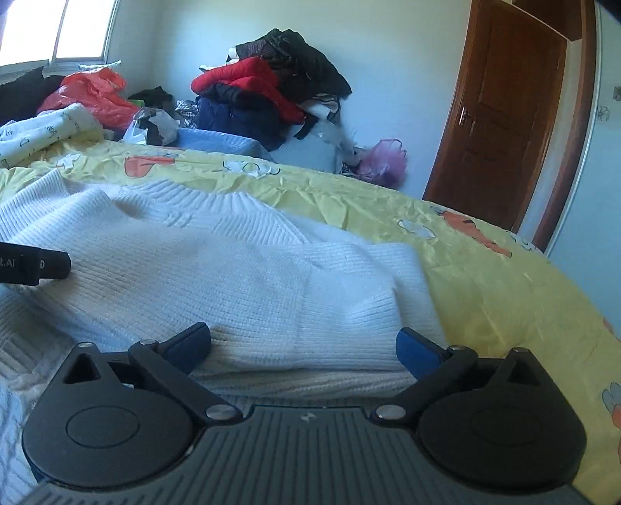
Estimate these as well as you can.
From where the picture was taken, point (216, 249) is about 0.21 m away.
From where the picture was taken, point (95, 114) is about 0.58 m away.
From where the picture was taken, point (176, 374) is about 0.07 m away.
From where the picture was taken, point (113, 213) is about 0.22 m away.
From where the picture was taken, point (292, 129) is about 1.56 m away.
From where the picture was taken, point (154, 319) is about 0.14 m away.
